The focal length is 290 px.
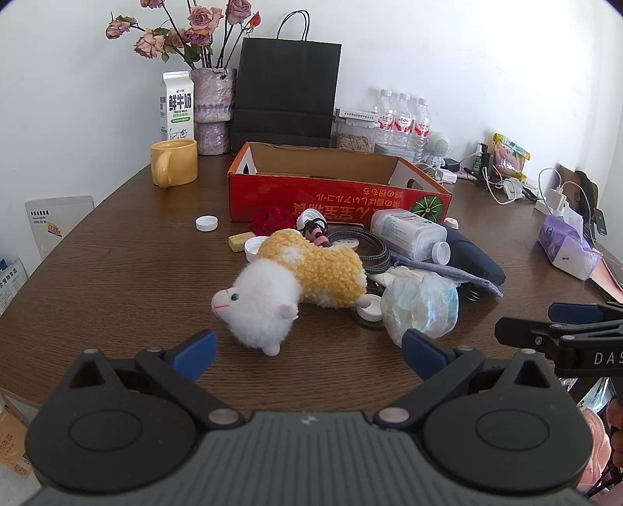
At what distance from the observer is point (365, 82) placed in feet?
2.381

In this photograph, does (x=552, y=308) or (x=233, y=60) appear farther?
(x=233, y=60)

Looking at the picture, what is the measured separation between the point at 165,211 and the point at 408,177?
44.3 cm

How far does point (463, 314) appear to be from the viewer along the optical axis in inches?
10.91

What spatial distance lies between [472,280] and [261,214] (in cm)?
25.4

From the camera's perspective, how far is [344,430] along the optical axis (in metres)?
0.054

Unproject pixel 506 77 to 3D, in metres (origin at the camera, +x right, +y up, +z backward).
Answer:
(0.701, 0.651, -0.700)

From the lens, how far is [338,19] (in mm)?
613

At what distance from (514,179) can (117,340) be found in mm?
1023

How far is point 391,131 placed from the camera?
76.7cm

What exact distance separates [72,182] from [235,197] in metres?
0.883

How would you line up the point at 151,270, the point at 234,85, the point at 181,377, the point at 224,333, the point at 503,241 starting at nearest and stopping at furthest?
the point at 181,377
the point at 224,333
the point at 151,270
the point at 503,241
the point at 234,85

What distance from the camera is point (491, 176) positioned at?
83.7 centimetres

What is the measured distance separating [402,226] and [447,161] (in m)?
0.678

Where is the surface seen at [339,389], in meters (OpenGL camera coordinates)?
(0.022, -0.094, -0.196)

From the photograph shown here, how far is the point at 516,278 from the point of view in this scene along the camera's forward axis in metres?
0.352

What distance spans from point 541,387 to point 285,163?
56.8 cm

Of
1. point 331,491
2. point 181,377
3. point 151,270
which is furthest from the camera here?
point 151,270

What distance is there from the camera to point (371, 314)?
248mm

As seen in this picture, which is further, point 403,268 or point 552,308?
point 403,268

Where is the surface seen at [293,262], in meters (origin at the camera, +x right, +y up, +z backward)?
(-0.014, -0.002, -0.237)

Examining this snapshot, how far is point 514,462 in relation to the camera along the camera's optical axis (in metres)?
0.036

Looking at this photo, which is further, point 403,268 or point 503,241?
point 503,241
